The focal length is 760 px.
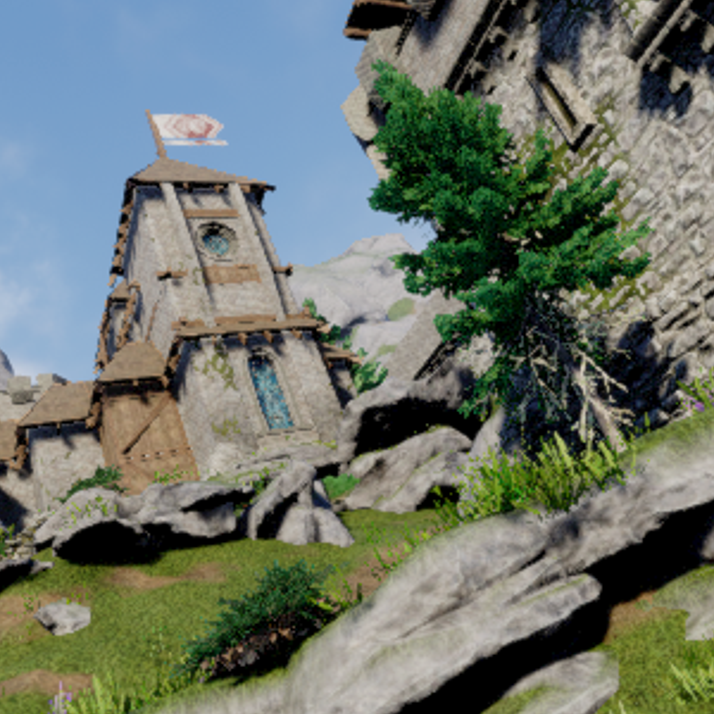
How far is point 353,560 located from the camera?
18791mm

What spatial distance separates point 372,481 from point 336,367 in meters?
12.9

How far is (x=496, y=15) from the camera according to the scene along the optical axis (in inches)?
733

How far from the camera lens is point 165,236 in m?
36.0

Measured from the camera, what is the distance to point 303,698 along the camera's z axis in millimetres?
7828

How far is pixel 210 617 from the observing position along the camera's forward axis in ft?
52.0

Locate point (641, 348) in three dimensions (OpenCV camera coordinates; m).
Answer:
(5.77, -0.12, 15.34)

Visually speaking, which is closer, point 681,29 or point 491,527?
point 491,527

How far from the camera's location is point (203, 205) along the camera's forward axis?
37.8 m

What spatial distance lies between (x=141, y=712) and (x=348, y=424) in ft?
66.1

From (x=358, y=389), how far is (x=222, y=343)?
33.4ft

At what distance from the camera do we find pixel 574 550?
8.16m

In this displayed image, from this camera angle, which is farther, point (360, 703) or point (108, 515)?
point (108, 515)

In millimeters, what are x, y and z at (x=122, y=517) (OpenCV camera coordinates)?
(-5962, 4162, 19338)

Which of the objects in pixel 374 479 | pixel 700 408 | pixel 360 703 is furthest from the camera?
pixel 374 479

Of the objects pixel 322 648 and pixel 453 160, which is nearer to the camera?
pixel 322 648

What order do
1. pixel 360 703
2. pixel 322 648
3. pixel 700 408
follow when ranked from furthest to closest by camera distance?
1. pixel 700 408
2. pixel 322 648
3. pixel 360 703

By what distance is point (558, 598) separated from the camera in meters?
7.72

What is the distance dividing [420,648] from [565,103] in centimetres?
1352

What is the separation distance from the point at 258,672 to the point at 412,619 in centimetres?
213

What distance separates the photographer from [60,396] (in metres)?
36.7

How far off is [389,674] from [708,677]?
9.69 ft

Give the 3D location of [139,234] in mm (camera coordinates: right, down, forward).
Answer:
(-10549, -5814, 37635)
